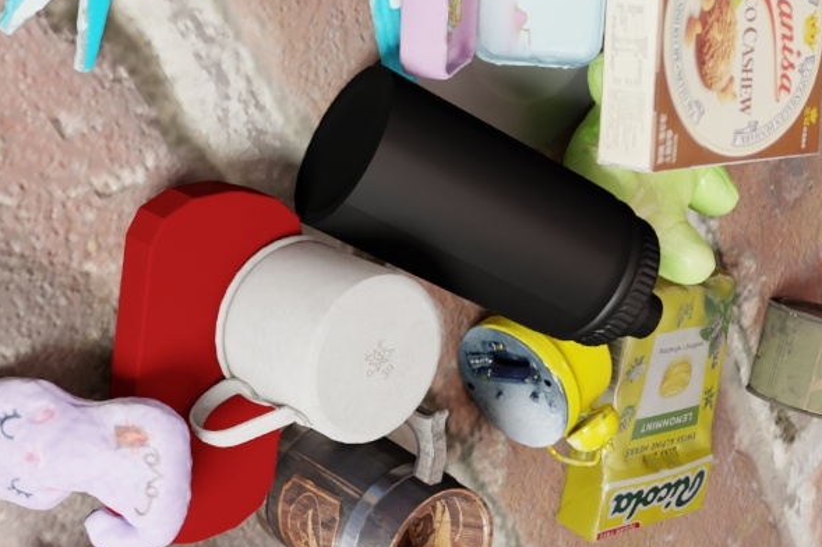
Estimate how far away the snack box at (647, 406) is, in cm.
87.7
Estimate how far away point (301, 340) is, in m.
0.552
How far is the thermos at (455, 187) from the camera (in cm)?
66.5
